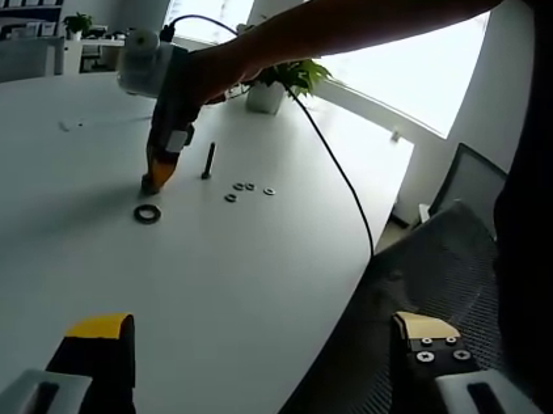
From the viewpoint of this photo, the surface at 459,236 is 30 cm away.
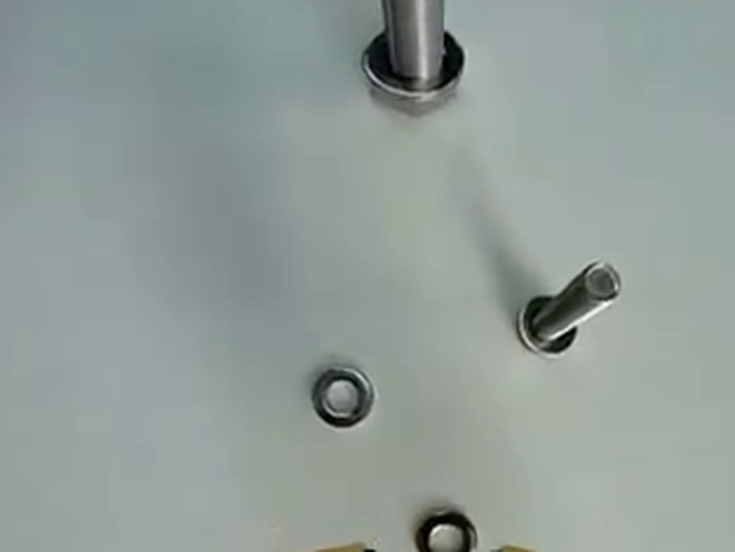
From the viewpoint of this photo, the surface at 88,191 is 19 cm away.
